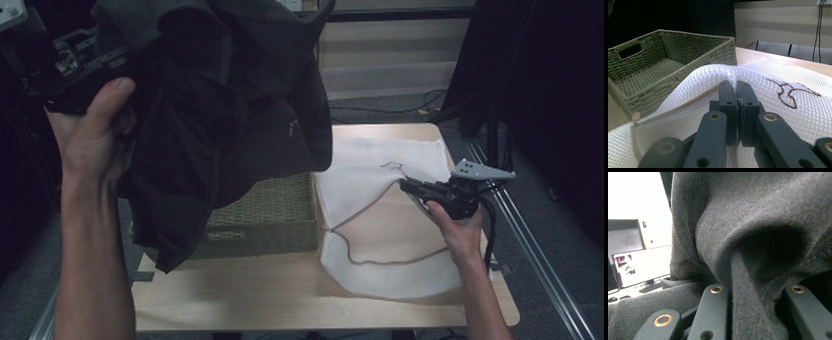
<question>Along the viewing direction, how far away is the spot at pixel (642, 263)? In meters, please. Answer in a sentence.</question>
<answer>The range from the camera to the spot at pixel (642, 263) is 1.70 meters.</answer>
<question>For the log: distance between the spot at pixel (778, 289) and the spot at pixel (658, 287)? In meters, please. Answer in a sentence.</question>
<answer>The distance from the spot at pixel (778, 289) to the spot at pixel (658, 287) is 1.73 meters.</answer>
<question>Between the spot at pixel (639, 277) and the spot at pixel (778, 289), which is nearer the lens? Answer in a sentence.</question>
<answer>Between the spot at pixel (778, 289) and the spot at pixel (639, 277), the one more in the foreground is the spot at pixel (778, 289).</answer>
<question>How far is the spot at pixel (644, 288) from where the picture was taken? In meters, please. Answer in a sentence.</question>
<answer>The spot at pixel (644, 288) sits 1.64 meters from the camera.</answer>
